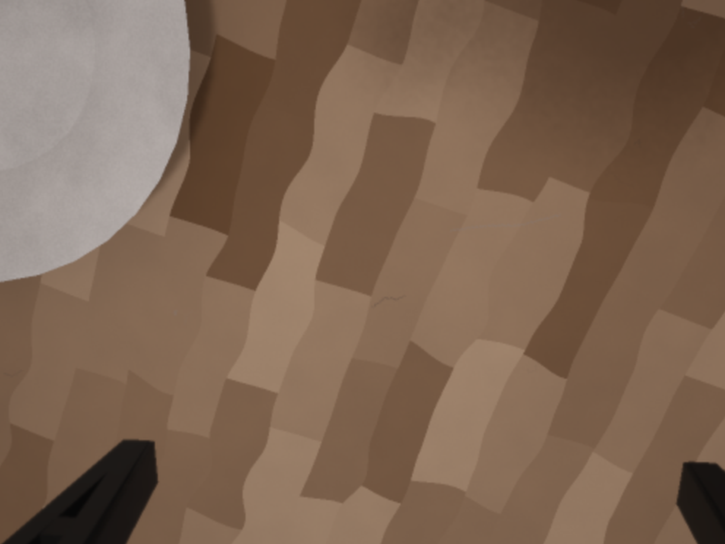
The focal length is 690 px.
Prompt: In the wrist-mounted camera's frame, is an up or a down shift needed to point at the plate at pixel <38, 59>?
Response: up

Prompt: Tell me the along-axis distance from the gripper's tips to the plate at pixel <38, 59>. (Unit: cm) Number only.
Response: 14.7

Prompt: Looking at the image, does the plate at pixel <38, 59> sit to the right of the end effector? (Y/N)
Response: N.

